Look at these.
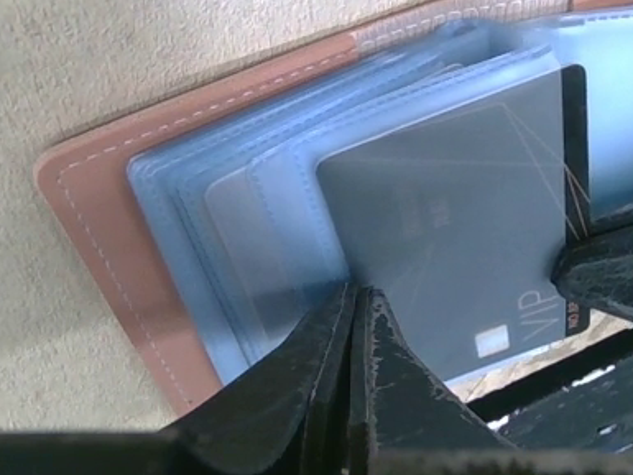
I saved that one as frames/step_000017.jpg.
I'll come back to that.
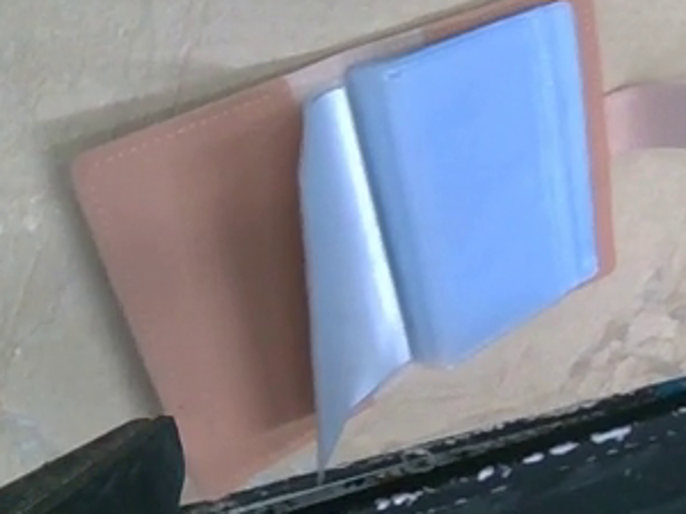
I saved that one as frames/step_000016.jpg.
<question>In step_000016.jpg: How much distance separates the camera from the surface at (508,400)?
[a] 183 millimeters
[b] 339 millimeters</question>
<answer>[b]</answer>
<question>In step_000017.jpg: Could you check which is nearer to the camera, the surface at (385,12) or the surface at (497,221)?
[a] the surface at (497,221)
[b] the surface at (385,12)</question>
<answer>[b]</answer>
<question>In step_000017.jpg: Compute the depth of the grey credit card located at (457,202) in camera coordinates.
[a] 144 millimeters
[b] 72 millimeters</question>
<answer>[a]</answer>
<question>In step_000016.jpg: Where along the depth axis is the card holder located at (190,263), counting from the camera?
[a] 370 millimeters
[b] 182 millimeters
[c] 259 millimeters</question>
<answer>[c]</answer>
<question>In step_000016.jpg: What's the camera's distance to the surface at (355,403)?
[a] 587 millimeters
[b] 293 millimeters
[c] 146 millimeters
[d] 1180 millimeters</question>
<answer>[b]</answer>
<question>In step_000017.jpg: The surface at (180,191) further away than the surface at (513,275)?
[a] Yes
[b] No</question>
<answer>[b]</answer>
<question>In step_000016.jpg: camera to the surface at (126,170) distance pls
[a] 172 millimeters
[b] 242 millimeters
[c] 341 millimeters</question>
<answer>[b]</answer>
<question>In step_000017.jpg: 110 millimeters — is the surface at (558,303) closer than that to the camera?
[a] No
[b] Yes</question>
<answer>[a]</answer>
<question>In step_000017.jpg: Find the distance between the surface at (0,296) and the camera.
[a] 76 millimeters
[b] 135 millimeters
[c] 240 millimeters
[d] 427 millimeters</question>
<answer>[b]</answer>
